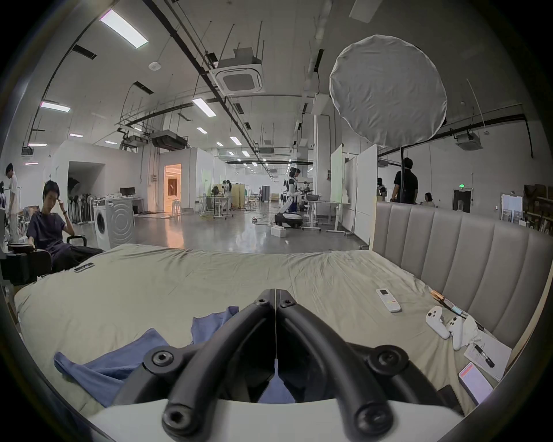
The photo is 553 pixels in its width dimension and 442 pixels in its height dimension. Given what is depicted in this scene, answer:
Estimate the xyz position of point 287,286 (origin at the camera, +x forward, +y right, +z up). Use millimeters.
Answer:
(638, 44, -266)

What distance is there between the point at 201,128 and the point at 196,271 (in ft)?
26.431

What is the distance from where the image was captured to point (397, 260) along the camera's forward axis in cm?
73.6

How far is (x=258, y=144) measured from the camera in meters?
7.604

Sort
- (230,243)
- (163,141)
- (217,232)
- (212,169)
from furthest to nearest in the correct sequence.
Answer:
(212,169) > (163,141) > (217,232) > (230,243)

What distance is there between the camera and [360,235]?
9.751 ft

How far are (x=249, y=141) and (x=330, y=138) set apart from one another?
375.7 centimetres

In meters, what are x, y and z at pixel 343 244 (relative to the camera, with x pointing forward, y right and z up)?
(2.859, 1.233, -0.430)

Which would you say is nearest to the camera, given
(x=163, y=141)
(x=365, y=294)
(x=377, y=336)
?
(x=377, y=336)

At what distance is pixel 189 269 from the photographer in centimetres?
72.3

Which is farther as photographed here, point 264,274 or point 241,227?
point 241,227

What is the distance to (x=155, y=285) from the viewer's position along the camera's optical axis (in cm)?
53.4

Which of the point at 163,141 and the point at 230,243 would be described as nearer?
the point at 230,243

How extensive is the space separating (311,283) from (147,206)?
25.768 feet

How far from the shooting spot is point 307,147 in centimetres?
695.0

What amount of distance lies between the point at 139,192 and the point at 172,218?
2.633 m

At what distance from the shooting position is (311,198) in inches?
159.60

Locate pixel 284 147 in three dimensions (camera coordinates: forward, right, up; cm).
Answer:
(735.6, 35.8, 356.6)

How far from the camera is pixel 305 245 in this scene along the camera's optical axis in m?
2.810

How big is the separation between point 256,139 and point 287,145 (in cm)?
164.9

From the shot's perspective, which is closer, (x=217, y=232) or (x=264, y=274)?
(x=264, y=274)

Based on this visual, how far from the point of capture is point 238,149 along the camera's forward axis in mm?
7283

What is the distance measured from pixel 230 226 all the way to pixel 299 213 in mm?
1923
